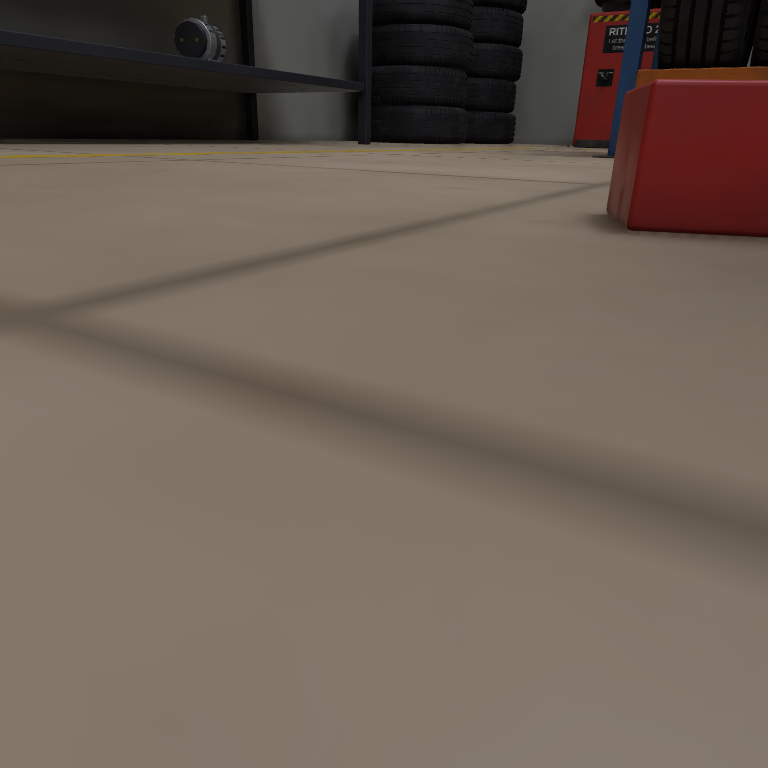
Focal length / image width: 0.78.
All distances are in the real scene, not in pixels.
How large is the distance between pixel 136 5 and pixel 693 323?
2694mm

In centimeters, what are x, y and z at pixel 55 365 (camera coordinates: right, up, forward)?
(-6.4, 0.4, 11.7)

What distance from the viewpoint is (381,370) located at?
119 millimetres

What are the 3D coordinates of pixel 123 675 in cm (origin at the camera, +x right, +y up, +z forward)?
(-2.2, -2.5, 5.1)

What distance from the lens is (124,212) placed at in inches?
13.00

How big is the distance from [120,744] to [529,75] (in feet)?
15.69

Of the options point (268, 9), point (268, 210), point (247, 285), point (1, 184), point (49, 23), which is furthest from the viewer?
point (268, 9)

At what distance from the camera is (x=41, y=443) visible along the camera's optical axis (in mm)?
88

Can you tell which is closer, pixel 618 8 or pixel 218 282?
pixel 218 282

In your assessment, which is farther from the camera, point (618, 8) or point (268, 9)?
point (618, 8)

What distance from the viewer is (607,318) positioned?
158 mm

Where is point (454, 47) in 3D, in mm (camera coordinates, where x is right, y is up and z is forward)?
(348, 1660, 2975)

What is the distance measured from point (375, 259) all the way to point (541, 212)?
19.5cm

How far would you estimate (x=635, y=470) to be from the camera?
85 mm

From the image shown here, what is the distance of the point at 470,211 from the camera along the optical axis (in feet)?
1.23

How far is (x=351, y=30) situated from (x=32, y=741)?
12.569ft

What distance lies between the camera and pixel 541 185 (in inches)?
23.32

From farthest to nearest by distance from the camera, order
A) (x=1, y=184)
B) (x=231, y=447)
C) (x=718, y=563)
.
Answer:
1. (x=1, y=184)
2. (x=231, y=447)
3. (x=718, y=563)

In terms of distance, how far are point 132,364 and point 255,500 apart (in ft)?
0.19

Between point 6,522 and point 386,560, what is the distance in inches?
1.77

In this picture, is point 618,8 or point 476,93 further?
point 476,93

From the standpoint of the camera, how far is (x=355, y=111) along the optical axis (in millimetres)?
3515

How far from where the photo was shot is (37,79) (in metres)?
2.00
